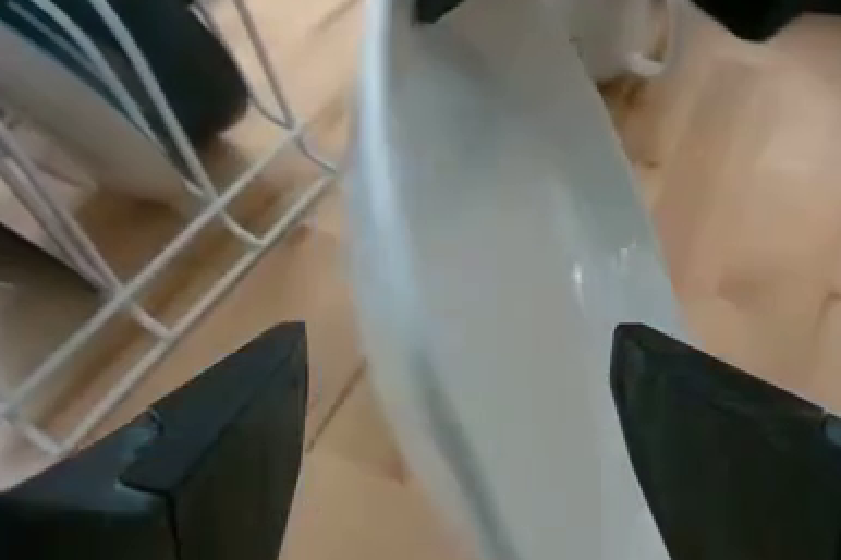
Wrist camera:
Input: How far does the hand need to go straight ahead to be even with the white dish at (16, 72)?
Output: 7.7in.
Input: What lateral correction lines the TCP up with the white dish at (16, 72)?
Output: Left: 6.6in.
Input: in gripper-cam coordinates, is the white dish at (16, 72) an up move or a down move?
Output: Up.
